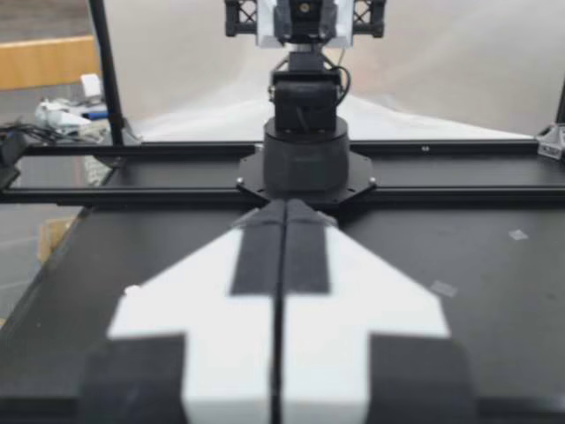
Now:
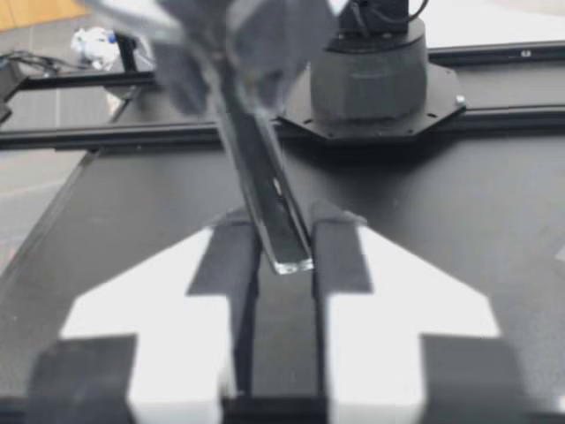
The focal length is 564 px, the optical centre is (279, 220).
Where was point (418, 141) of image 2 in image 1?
[340, 208]
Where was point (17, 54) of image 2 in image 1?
[23, 126]
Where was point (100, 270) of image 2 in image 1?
[103, 293]
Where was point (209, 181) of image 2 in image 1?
[184, 232]
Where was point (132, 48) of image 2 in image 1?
[121, 127]
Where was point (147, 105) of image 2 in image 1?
[130, 173]
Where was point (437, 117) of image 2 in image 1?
[355, 191]
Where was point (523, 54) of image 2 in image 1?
[423, 148]
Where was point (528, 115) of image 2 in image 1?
[421, 193]
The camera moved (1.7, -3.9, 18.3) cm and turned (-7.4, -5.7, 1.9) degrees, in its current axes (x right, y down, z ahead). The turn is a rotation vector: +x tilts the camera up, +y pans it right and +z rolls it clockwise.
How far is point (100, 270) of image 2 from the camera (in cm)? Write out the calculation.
In image 1: (103, 293)
Lens distortion: small
Corrected for the turn = (103, 293) rotated by (7.4, 5.7, -1.9) degrees = (165, 223)
Disparity in x = 165 − 100 = 65 px
Pixels from centre = 165 − 279 = -114 px
Depth = (focal length × move right − pixels from centre × move ahead) / disparity = (564 × 1.7 − (-114) × 18.3) / 65 = (958.8 − (-2086.2)) / 65 = 3045 / 65 = 46.8 cm
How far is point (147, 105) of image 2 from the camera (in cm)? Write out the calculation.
In image 1: (130, 173)
Lens distortion: small
Corrected for the turn = (130, 173) rotated by (7.4, 5.7, -1.9) degrees = (184, 104)
Disparity in x = 184 − 147 = 37 px
Pixels from centre = 184 − 279 = -95 px
Depth = (focal length × move right − pixels from centre × move ahead) / disparity = (564 × 1.7 − (-95) × 18.3) / 37 = (958.8 − (-1738.5)) / 37 = 2697.3 / 37 = 72.9 cm
